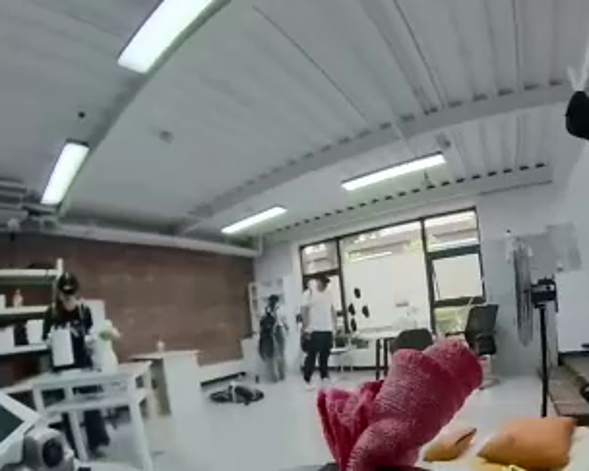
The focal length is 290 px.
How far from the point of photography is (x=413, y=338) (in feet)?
7.802

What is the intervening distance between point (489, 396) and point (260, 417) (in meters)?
2.505

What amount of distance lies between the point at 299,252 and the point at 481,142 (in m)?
3.154

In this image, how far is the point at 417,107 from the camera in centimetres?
271.6

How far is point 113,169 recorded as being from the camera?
3.353m

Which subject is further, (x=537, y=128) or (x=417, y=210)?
(x=417, y=210)

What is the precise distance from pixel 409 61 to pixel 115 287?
456.1cm

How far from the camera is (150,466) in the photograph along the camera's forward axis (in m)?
1.594

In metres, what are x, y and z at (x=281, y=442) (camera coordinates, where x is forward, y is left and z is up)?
(2.052, 0.175, -1.686)

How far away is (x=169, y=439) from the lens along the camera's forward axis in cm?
233.8

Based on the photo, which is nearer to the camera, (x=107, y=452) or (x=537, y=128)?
(x=107, y=452)

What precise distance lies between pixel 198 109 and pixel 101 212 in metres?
2.618

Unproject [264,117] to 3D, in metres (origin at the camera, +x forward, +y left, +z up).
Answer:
(2.910, 0.303, 1.131)

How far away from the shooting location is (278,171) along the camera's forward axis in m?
3.865

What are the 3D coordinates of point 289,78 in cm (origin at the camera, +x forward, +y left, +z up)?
(244.2, 7.3, 129.0)

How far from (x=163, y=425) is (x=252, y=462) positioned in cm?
158.9

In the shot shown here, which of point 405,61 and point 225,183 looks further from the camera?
point 225,183

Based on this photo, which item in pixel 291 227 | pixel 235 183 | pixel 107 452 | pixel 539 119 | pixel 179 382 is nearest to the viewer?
pixel 107 452

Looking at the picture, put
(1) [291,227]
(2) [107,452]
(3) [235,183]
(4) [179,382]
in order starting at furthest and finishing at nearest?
(1) [291,227]
(3) [235,183]
(4) [179,382]
(2) [107,452]

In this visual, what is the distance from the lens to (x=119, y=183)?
3.654m

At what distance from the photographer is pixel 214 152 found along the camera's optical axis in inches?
133.74

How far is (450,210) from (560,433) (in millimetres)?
3849

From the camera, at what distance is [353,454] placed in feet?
0.261
